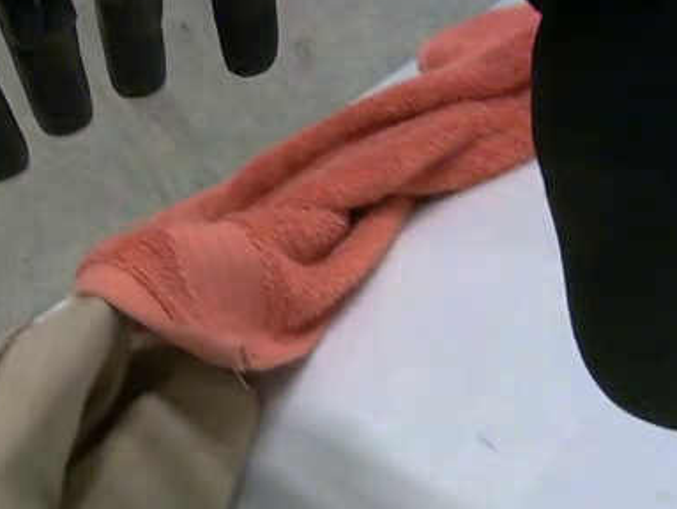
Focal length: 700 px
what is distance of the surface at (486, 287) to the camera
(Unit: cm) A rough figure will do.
Estimated at 27 centimetres.
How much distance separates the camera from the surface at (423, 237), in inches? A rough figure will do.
Looks like 13 inches.
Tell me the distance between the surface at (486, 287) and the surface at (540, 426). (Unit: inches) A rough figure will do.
roughly 3 inches
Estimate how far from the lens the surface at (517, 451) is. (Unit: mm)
The surface at (517, 451) sits about 187 millimetres away.
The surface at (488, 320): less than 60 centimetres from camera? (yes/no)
yes
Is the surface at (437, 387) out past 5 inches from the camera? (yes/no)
yes
